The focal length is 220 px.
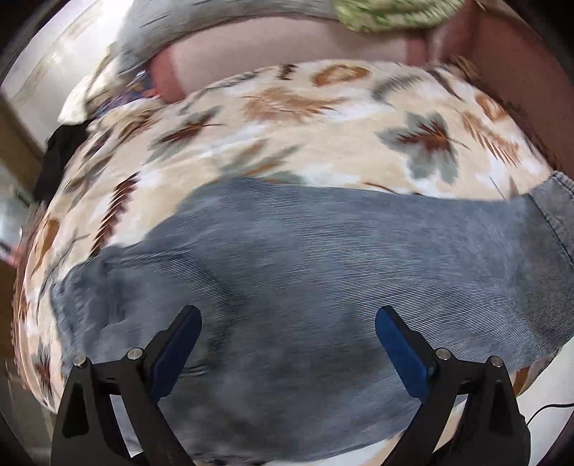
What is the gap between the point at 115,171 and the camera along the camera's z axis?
12.07 inches

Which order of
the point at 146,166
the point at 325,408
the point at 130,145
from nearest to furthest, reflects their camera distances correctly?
the point at 325,408, the point at 146,166, the point at 130,145

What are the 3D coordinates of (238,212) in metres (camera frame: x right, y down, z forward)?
(-0.040, -0.029, 0.182)

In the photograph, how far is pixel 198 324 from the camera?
0.345 ft

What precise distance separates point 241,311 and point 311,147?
0.200 m

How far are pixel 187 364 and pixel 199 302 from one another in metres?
0.049

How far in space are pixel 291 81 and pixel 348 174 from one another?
29.6 centimetres

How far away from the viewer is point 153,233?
0.595 ft

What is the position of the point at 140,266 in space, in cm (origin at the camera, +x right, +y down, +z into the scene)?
(-12.7, 1.7, 16.1)

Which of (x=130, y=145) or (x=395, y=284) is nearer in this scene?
(x=395, y=284)

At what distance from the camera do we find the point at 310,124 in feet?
0.870

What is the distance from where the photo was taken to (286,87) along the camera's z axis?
338mm

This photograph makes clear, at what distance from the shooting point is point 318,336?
137mm

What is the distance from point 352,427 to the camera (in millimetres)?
106

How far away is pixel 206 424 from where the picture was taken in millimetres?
109

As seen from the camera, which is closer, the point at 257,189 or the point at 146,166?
the point at 257,189

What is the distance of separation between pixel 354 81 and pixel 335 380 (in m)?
0.468

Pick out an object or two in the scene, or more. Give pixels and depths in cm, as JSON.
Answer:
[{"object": "leaf-print blanket", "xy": [323, 143], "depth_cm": 24.5}, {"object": "pants", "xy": [323, 286], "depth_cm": 15.1}]
